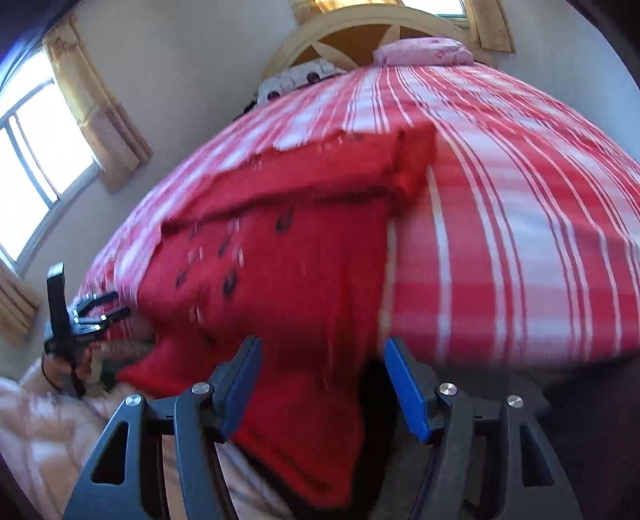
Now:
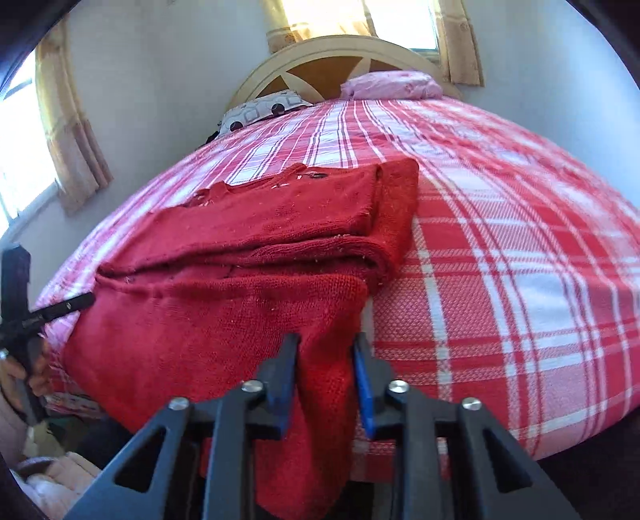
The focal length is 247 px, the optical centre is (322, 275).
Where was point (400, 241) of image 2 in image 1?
[416, 183]
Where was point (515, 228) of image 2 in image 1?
[513, 179]
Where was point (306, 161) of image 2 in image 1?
[345, 126]
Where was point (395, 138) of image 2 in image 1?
[423, 105]
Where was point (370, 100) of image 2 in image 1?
[402, 66]
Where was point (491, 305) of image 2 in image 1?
[485, 231]
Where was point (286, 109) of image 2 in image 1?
[321, 77]
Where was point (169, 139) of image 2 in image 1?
[206, 112]
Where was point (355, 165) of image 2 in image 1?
[387, 129]
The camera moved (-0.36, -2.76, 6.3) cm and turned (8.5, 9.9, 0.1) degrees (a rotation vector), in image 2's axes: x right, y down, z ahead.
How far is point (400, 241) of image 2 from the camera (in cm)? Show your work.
In image 1: (416, 183)
Lens distortion: too large to triangulate
Depth by eye ≈ 15.7 cm
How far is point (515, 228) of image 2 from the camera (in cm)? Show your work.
In image 1: (513, 179)
Lens distortion: too large to triangulate
Depth by eye ≈ 15.6 cm
